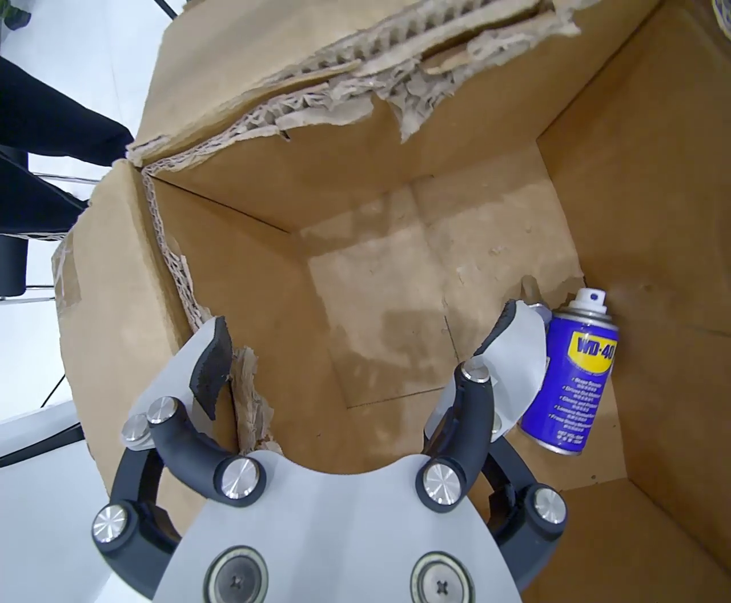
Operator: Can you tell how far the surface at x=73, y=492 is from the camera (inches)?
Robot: ~11 inches
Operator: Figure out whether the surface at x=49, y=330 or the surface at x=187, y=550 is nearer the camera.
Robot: The surface at x=187, y=550
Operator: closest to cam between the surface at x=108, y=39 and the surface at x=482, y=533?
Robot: The surface at x=482, y=533
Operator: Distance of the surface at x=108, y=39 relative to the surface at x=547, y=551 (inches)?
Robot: ~79 inches
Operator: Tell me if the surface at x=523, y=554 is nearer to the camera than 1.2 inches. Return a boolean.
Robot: False
